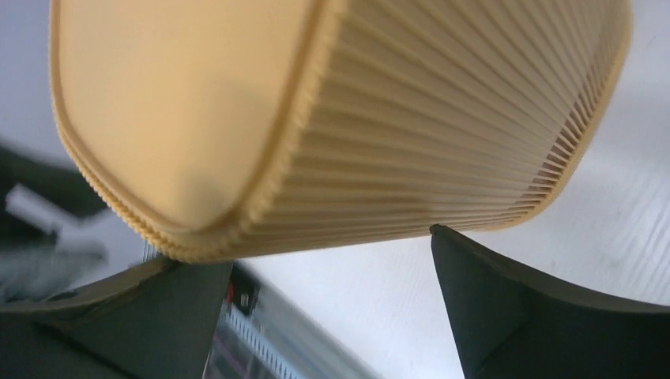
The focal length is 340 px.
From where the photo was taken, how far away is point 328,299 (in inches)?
17.72

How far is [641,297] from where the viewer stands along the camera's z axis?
0.846 ft

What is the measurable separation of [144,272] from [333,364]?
42.3 cm

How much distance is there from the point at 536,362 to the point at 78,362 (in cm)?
9.2

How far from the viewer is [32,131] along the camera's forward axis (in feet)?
1.930

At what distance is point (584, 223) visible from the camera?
0.915 ft

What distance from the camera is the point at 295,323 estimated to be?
491 millimetres

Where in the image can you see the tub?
[316, 118]

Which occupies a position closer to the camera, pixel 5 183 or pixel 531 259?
pixel 5 183

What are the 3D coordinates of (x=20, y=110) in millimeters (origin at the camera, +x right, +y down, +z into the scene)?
(-528, -125, 566)

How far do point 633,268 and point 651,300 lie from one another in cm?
2.5

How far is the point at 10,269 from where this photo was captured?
196 mm

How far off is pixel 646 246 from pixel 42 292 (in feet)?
1.368

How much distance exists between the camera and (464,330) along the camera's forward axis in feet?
0.377

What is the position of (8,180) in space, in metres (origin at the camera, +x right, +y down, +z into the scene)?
(-0.237, -0.004, 0.244)

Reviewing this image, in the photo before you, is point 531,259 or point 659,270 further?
point 531,259

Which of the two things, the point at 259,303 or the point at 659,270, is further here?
the point at 259,303

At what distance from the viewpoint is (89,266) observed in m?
0.207
